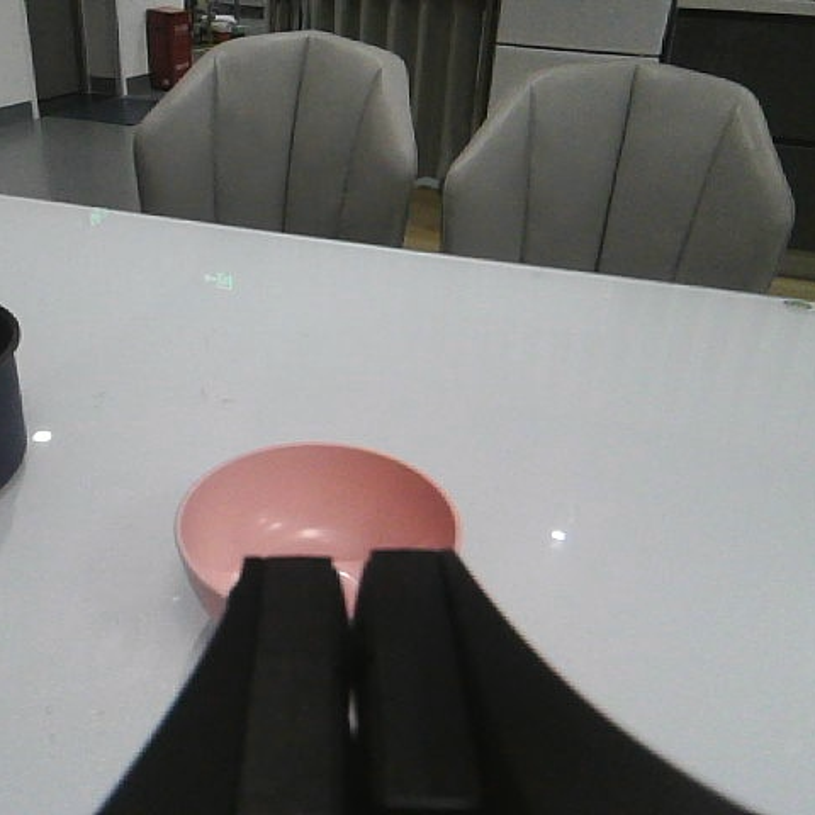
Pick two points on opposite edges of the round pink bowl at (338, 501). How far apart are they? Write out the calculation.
Actual span ≈ 13.3 cm
Edges: (177, 532), (457, 522)
Apparent span = √((457 − 177)² + (532 − 522)²) = 280 px
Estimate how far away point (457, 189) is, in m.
1.165
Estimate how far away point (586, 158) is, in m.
1.193
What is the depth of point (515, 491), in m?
0.518
